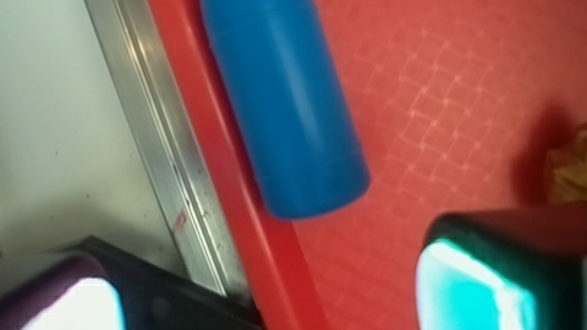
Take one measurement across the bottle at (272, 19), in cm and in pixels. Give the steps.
True span ≈ 3.2 cm
Opposite edges: (209, 41), (315, 6)
Span in the image = √((315 - 209)² + (41 - 6)²) = 112 px
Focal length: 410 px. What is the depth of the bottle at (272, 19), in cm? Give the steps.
Distance from the camera = focal length × true span / span in the image = 410 × 3.2 / 112 = 11.7 cm
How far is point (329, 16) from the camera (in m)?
0.132
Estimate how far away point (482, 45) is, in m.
0.132
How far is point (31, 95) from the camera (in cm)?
14.9
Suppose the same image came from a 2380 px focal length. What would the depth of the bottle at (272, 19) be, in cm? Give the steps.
Distance from the camera = focal length × true span / span in the image = 2380 × 3.2 / 112 = 68.0 cm
